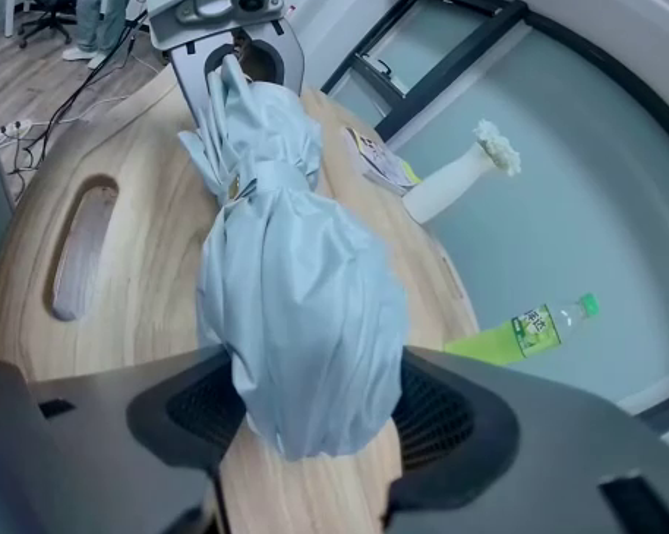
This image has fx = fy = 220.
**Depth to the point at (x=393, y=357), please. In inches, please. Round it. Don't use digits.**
Three inches.

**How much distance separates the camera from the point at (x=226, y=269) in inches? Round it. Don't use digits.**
Three inches.

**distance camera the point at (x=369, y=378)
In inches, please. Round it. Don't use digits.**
Three inches.

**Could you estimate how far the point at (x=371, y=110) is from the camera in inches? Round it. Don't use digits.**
Forty-nine inches.

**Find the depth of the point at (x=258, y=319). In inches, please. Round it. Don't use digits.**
Three inches.

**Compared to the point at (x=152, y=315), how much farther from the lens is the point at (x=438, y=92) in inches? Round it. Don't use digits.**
Thirty inches.

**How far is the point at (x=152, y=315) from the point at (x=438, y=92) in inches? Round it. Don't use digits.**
Fifty-four inches.

